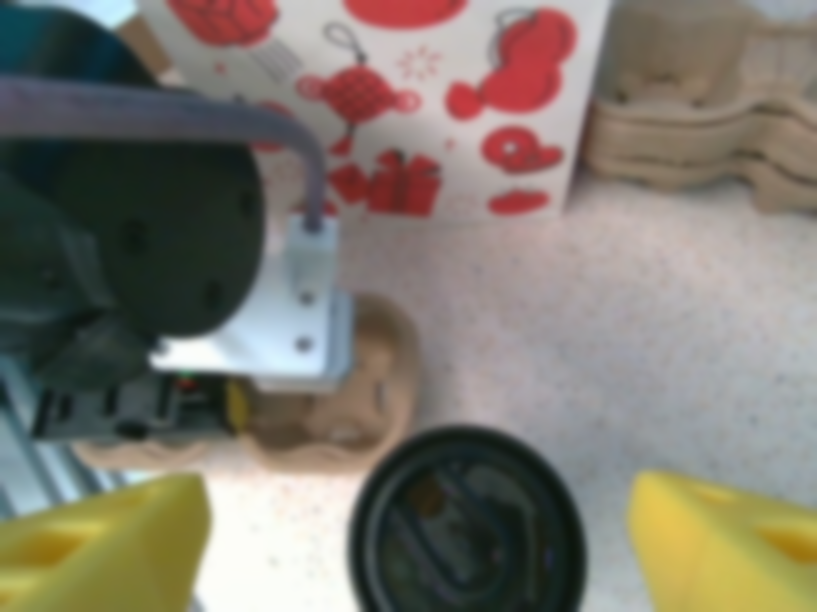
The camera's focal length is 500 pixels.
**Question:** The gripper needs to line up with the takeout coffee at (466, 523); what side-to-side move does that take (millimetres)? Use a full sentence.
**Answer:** Taken left-right from the claw, the takeout coffee at (466, 523) is located 19mm to the right.

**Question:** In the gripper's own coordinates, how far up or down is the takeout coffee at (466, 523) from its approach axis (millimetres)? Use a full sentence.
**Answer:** In the gripper's frame, the takeout coffee at (466, 523) sits relative to its pointing line, up or down, at 77mm down.

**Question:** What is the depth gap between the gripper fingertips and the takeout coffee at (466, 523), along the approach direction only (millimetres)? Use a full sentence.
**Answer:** The along-axis distance from the fingertips to the takeout coffee at (466, 523) works out to 60mm.

